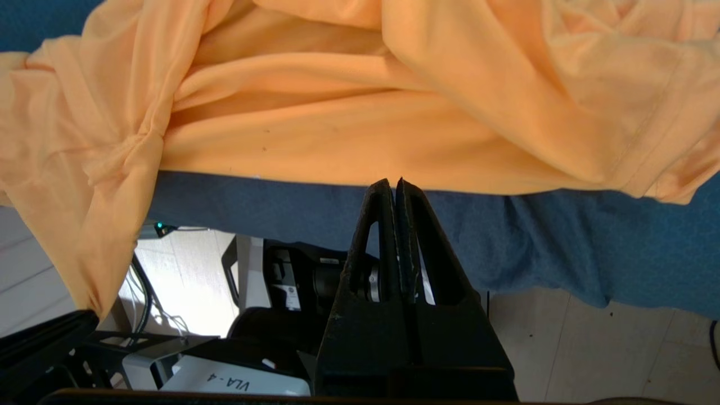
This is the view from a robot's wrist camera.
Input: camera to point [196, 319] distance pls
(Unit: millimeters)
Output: 1354 millimeters
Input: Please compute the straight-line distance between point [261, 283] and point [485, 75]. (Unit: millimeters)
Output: 732 millimeters
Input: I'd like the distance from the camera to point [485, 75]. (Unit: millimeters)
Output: 151 millimeters
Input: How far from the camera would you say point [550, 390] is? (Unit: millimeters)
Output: 957 millimeters
